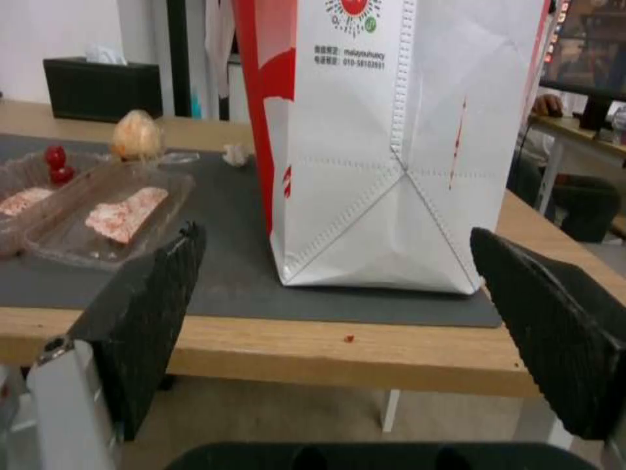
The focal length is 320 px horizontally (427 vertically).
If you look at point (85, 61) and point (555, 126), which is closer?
point (85, 61)

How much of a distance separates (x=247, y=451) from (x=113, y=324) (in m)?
0.043

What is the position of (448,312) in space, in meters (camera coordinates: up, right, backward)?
(-0.059, 0.131, -0.310)

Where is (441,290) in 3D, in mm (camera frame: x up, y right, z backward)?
(-44, 126, -317)

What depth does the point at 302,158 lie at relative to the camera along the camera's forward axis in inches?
10.91

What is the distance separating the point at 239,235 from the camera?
37.8 centimetres

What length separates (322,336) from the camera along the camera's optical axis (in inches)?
10.85

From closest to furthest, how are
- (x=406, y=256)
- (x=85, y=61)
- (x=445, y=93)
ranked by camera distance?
(x=445, y=93) < (x=406, y=256) < (x=85, y=61)

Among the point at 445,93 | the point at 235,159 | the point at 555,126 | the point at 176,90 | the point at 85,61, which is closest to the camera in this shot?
the point at 445,93

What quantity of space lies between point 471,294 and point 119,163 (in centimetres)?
48.3

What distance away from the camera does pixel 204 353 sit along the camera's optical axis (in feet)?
0.839

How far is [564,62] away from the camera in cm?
117.9

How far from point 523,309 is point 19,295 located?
358 millimetres

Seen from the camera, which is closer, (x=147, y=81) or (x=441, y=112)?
(x=441, y=112)

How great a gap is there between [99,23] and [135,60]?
9.9 centimetres

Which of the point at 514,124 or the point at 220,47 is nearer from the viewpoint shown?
the point at 514,124

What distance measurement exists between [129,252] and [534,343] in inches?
13.79

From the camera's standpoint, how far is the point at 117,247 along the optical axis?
33.3cm

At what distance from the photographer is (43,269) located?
296 millimetres

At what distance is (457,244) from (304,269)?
147mm

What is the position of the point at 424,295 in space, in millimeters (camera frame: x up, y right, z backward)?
(-49, 112, -324)

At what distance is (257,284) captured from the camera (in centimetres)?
31.2

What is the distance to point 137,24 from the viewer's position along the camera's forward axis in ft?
2.812
